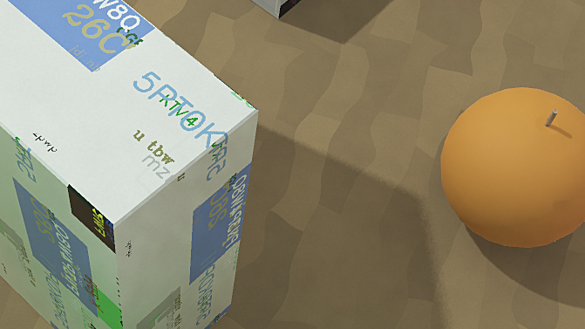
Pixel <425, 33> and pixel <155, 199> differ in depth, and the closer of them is pixel <155, 199>.
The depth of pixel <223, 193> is 31.5 centimetres.
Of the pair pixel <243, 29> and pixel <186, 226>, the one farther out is pixel <243, 29>.
